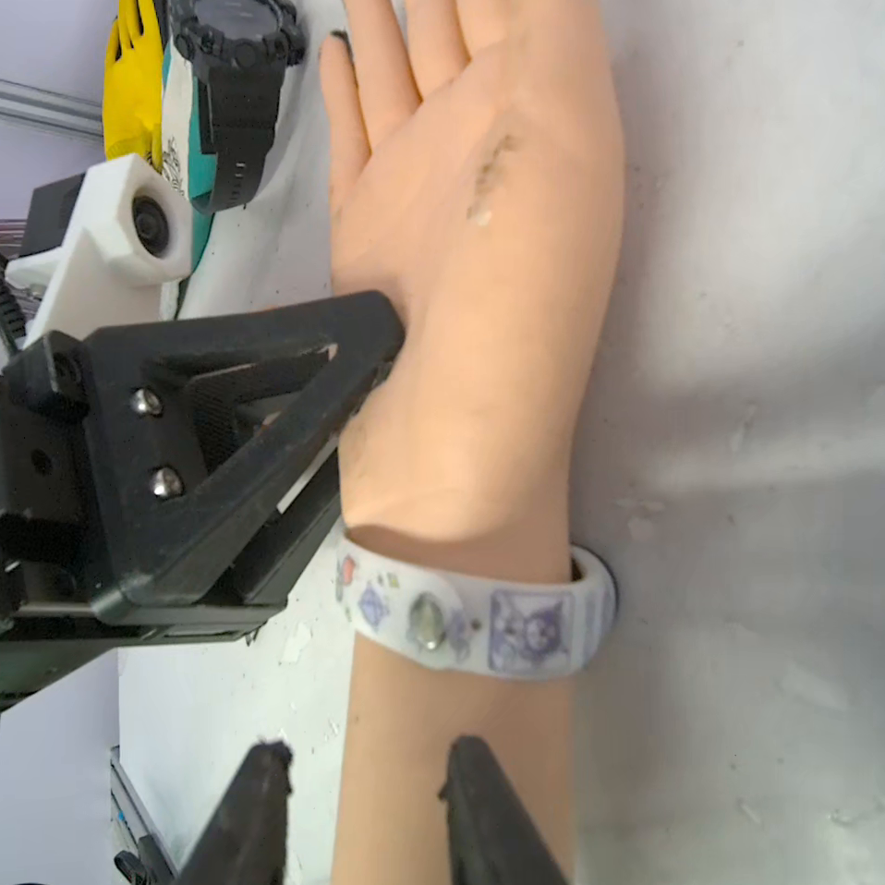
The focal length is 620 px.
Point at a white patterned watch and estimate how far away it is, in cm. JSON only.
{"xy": [484, 626], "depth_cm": 11.0}
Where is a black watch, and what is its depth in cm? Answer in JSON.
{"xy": [237, 33], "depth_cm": 24.9}
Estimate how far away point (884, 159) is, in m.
0.090
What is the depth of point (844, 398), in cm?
9.5
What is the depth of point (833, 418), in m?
0.097
